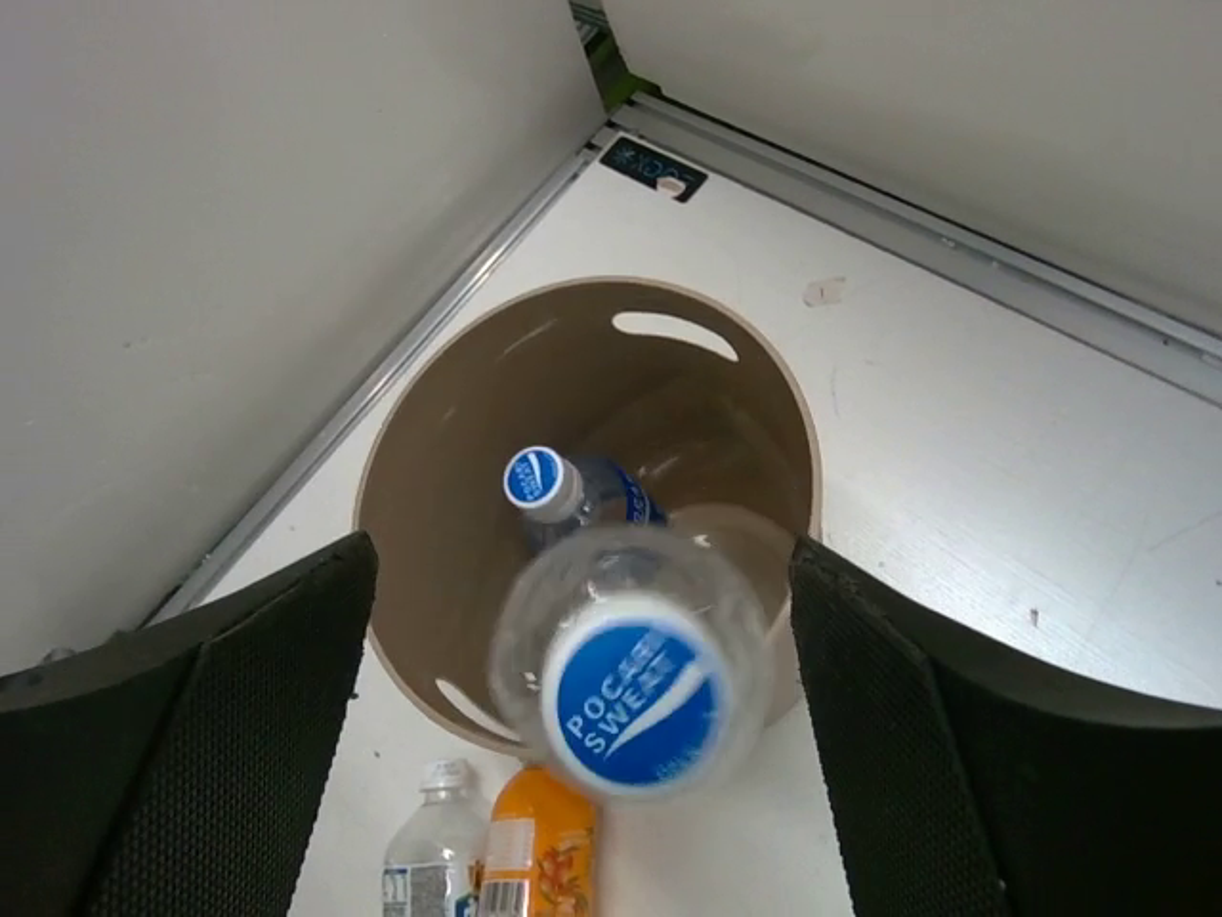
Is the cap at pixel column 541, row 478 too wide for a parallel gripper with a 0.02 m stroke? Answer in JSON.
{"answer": true}
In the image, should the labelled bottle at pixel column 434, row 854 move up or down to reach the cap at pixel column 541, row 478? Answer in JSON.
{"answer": "up"}
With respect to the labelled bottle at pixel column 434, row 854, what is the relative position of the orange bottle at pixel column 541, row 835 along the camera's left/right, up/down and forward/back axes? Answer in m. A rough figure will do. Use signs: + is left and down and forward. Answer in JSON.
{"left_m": -0.06, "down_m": -0.02, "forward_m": -0.02}
